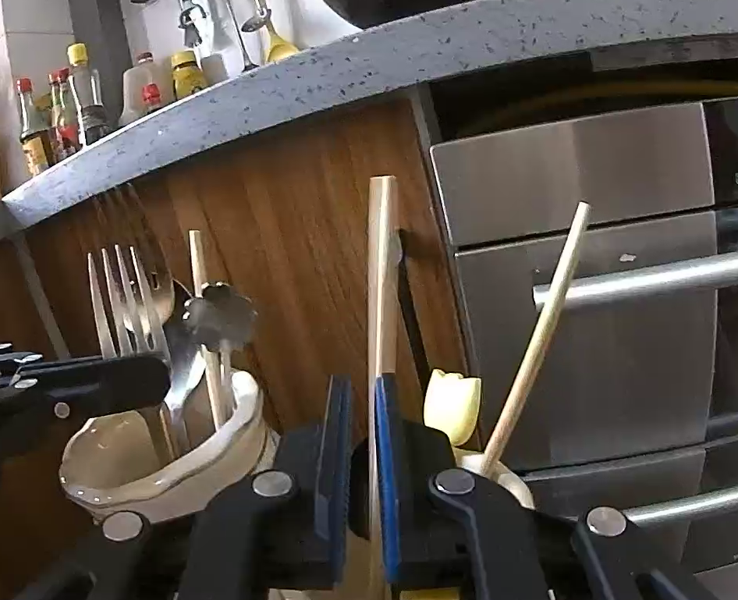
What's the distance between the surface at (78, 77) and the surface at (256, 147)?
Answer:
It comes to 57.9 cm.
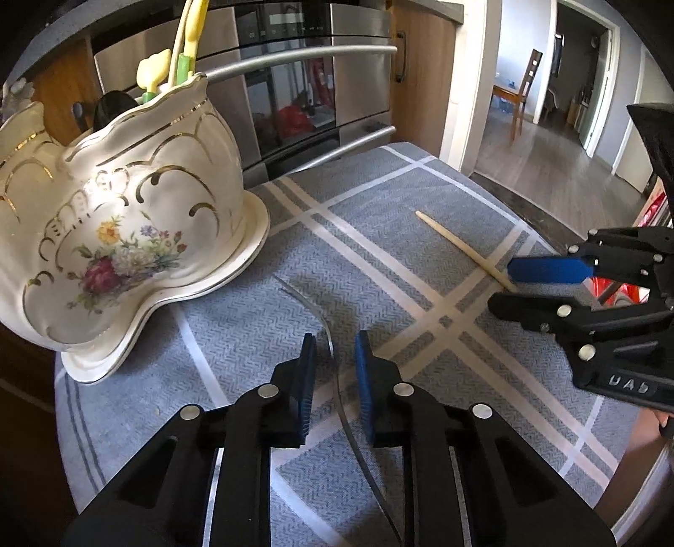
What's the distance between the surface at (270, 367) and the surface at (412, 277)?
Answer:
It comes to 9.7 cm.
